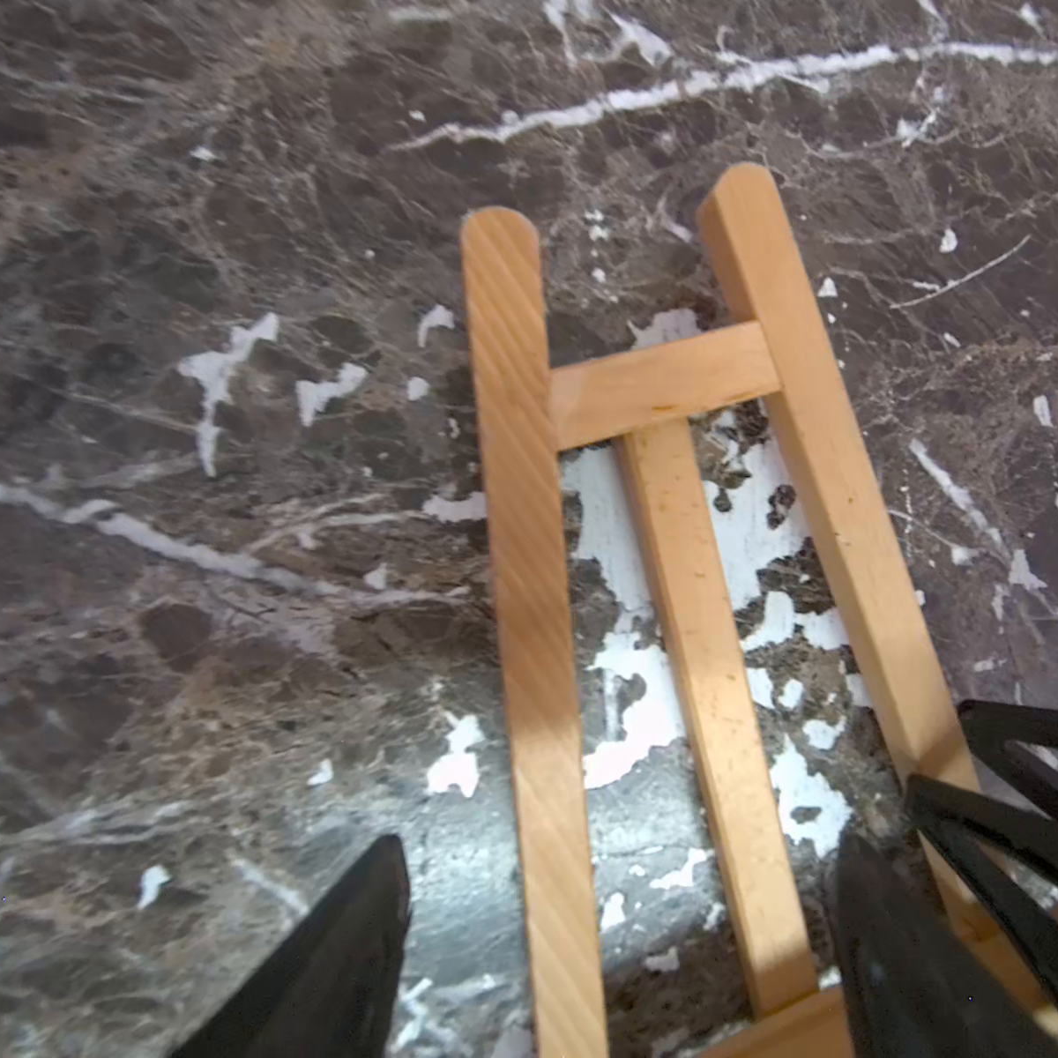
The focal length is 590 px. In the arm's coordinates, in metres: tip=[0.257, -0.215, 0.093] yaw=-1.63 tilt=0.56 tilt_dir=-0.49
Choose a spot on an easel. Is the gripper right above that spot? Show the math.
Easel: at (629, 394)
Going straight down, the gripper lands at: (561, 745)
Gap right in the picture ~ 0.016 m
Gap up in the picture ~ 0.084 m
Picture right, in the arm's axes = (cos(yaw), sin(yaw)) = (cos(-1.63), sin(-1.63)) = (-0.059, -0.998)
Picture up, in the arm's axes = (-sin(yaw), cos(yaw)) = (0.998, -0.059)
Move = gap right * picture right + gap up * picture up = 0.016 * (-0.059, -0.998) + 0.084 * (0.998, -0.059) = (0.083, -0.021) m
New position = tip + move = (0.257, -0.215) + (0.083, -0.021) = (0.340, -0.236) m
Length of the move = sqrt(0.083**2 + (-0.021)**2) = 0.086 m
Lined up (within 0.02 m)? 0.086 >= 0.02, so no
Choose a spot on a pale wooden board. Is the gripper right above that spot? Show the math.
Pale wooden board: at (499, 240)
Going straight down, the gripper lands at: (561, 745)
Gap right in the picture ~ -0.017 m
Gap up in the picture ~ 0.117 m
Picture right, in the arm's axes = (cos(yaw), sin(yaw)) = (cos(-1.63), sin(-1.63)) = (-0.059, -0.998)
Picture up, in the arm's axes = (-sin(yaw), cos(yaw)) = (0.998, -0.059)
Move = gap right * picture right + gap up * picture up = -0.017 * (-0.059, -0.998) + 0.117 * (0.998, -0.059) = (0.118, 0.010) m
New position = tip + move = (0.257, -0.215) + (0.118, 0.010) = (0.375, -0.205) m
Length of the move = sqrt(0.118**2 + 0.010**2) = 0.118 m
Lined up (within 0.02 m)? 0.118 >= 0.02, so no
